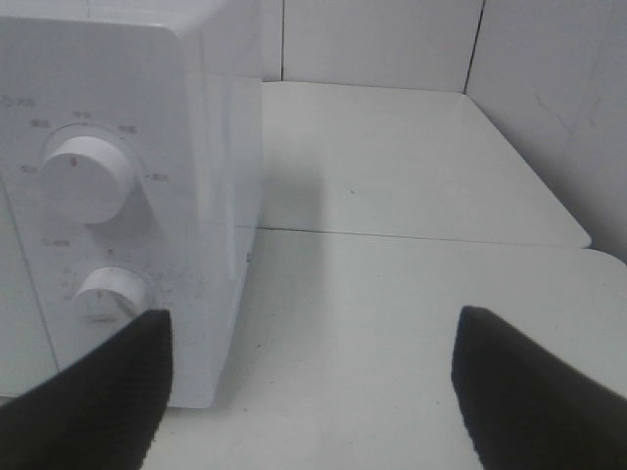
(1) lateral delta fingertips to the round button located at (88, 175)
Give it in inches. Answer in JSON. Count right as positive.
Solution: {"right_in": -3.8}
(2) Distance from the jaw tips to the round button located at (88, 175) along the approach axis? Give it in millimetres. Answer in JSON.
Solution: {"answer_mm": 109}
